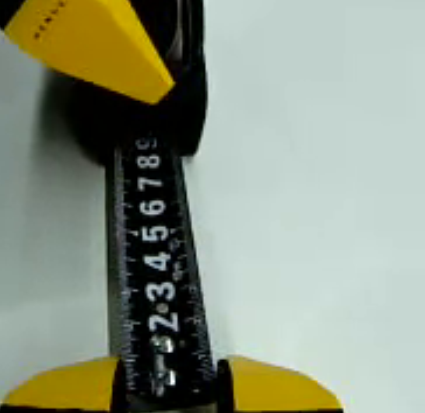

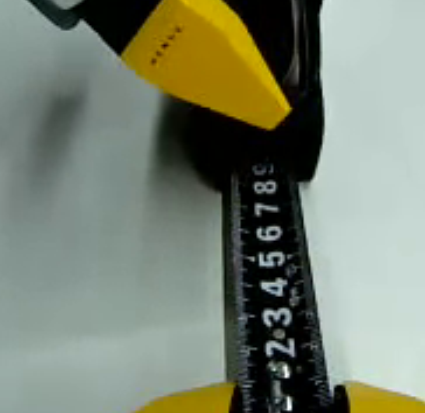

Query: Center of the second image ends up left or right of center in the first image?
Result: Left
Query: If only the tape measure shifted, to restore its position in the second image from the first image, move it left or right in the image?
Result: Right
